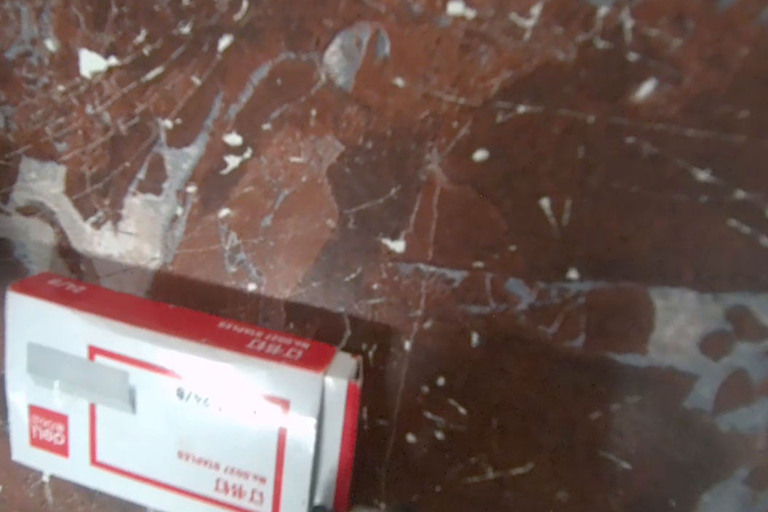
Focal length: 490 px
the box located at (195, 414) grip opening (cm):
4
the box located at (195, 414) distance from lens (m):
0.09
